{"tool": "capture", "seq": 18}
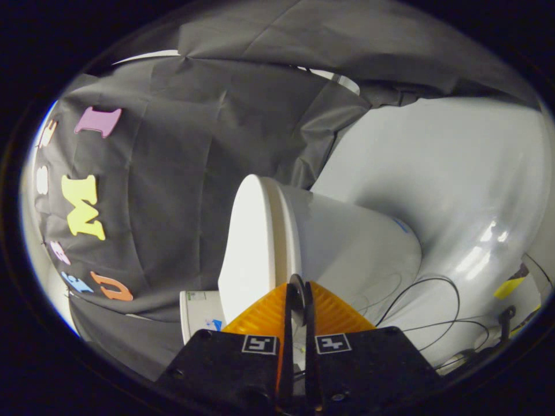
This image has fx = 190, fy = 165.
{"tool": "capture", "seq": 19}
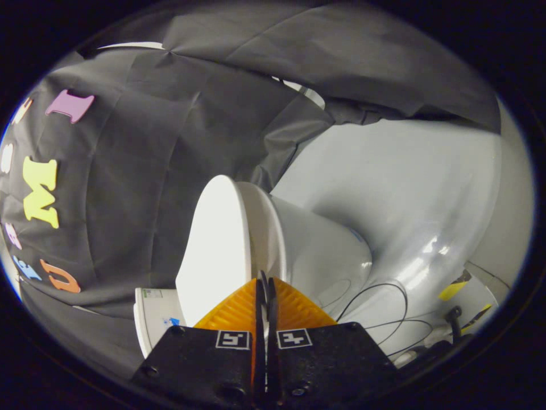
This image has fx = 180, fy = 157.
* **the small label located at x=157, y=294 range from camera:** 0.45 m.
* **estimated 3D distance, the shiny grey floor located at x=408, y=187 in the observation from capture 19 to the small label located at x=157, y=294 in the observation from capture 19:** 0.90 m.
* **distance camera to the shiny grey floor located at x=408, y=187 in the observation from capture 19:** 0.45 m.
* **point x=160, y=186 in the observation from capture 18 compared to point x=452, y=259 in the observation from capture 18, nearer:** Point x=452, y=259 in the observation from capture 18.
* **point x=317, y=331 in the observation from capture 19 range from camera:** 0.06 m.
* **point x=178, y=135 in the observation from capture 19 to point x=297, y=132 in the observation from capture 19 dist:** 0.60 m.
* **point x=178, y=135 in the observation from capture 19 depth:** 0.77 m.
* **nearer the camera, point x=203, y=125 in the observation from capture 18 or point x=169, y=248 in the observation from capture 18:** Point x=203, y=125 in the observation from capture 18.
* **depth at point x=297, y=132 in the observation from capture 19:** 0.87 m.
